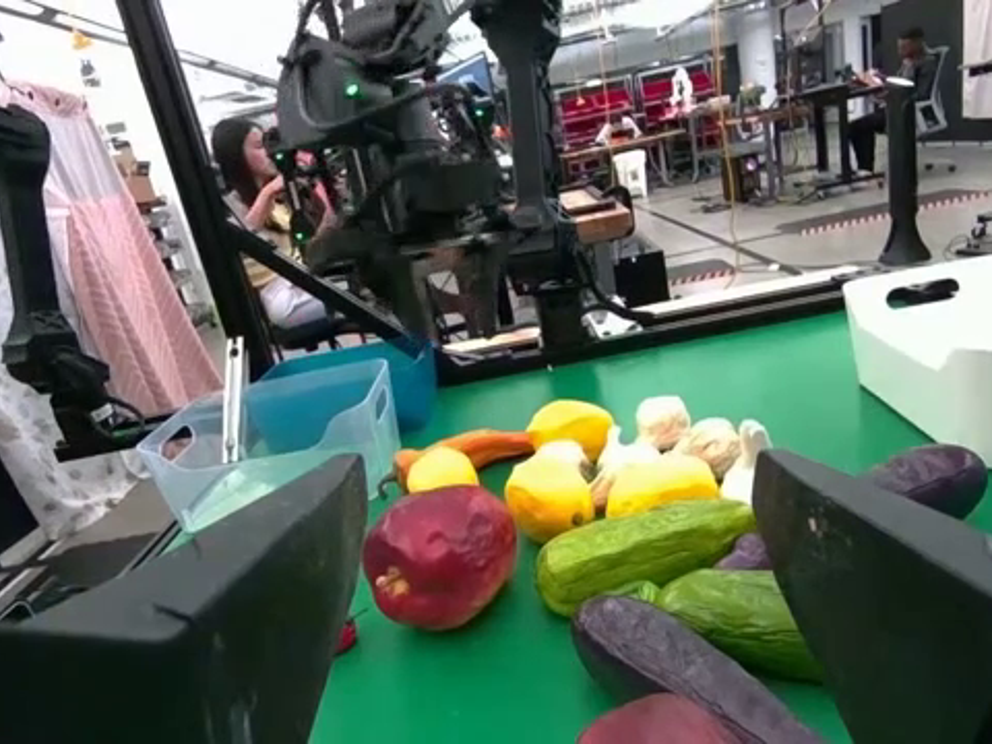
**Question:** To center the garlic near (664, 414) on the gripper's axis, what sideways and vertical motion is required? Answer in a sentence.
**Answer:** Aligning the claw with the garlic near (664, 414) in the gripper frame takes 11.5 cm to the right and 15.9 cm down.

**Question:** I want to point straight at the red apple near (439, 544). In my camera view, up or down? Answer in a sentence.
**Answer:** Move down in the image.

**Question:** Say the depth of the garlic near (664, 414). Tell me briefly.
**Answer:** 52.2 cm, roughly.

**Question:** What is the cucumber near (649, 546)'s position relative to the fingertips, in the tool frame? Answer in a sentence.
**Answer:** The fingertips need to go 6.8 cm to the right, 15.5 cm down and 20.5 cm forward.

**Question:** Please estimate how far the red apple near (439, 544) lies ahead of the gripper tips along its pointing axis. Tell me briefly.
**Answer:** Around 21.4 cm forward.

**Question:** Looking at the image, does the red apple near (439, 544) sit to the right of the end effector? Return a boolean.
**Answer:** False

